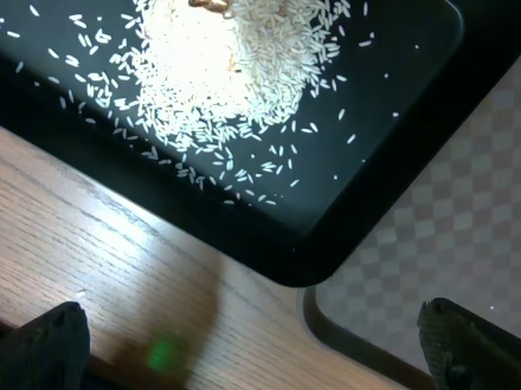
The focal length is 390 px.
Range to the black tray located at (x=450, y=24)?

About 207 mm

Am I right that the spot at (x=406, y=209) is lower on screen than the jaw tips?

No

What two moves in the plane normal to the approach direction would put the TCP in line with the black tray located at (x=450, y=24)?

108 mm right / 60 mm up

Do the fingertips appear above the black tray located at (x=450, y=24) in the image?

No

